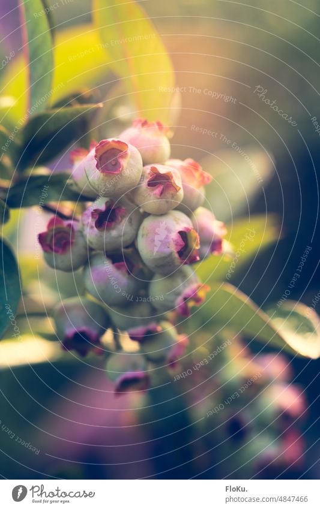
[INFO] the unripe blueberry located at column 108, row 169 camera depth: 11.1 centimeters
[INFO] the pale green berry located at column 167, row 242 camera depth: 11.2 centimeters
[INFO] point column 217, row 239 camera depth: 12.3 centimeters
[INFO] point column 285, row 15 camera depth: 15.8 centimeters
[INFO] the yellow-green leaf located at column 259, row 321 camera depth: 13.3 centimeters
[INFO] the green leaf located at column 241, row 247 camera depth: 14.6 centimeters
